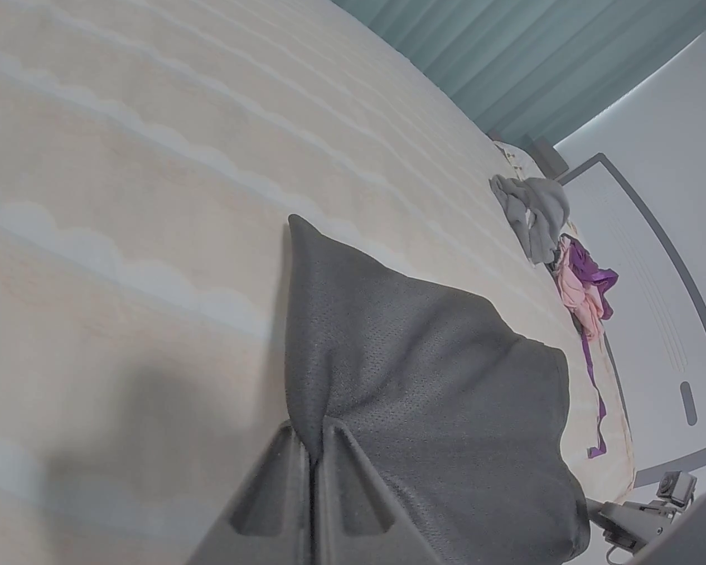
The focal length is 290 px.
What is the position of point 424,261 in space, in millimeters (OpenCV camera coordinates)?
(57, -17, 230)

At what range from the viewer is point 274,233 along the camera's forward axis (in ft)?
0.459

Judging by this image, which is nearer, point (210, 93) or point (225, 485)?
point (225, 485)

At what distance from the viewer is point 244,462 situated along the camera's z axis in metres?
0.086

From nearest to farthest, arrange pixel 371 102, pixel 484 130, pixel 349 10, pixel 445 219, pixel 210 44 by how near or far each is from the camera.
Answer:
pixel 210 44
pixel 445 219
pixel 371 102
pixel 349 10
pixel 484 130

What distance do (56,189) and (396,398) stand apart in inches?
6.61

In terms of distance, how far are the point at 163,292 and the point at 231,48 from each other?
24.0cm

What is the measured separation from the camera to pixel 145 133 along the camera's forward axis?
0.367 feet

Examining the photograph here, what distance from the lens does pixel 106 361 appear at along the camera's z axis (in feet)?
0.229

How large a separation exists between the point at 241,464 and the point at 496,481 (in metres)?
0.156

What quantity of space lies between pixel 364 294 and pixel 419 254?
0.359 ft

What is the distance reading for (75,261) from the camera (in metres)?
0.073

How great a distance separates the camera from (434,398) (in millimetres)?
141

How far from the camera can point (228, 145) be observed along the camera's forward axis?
0.146 m

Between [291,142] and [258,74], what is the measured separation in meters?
0.088

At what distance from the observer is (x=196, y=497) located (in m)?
0.070

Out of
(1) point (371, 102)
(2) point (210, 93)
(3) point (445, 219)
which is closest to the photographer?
(2) point (210, 93)

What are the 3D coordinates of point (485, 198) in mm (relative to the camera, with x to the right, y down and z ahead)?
(237, -146, 487)

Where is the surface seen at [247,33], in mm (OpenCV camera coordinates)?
(-103, -263, 231)

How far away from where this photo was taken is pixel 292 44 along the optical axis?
28.6 cm

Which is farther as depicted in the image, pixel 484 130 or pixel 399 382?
pixel 484 130

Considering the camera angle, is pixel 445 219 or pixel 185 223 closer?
pixel 185 223

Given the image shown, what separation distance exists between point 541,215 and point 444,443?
550mm
